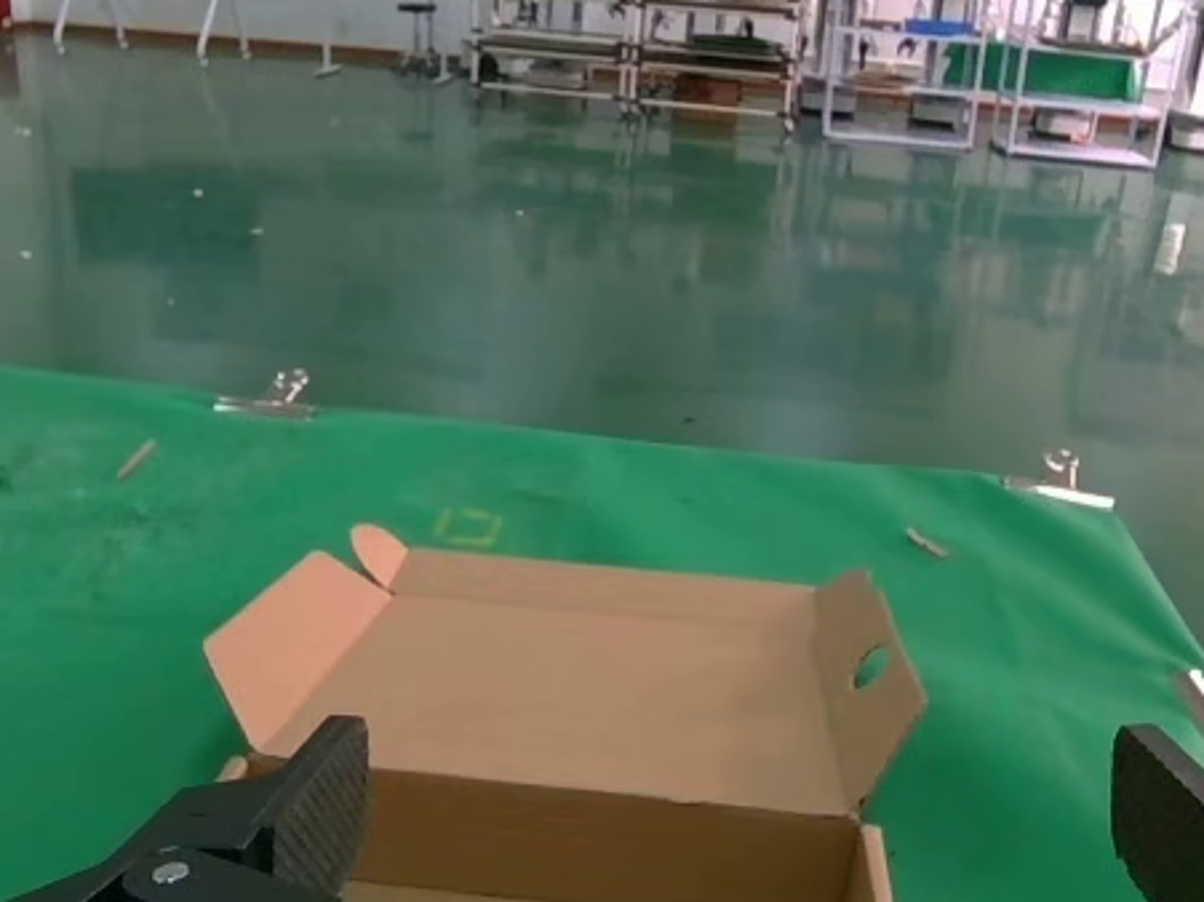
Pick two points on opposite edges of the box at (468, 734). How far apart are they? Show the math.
Actual size ≈ 25.5 cm
Endpoints: (233, 714), (884, 771)
Apparent size = √((884 − 233)² + (771 − 714)²) = 653 px
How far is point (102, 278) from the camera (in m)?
3.09
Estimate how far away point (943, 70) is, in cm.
600.1
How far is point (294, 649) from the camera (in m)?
0.46
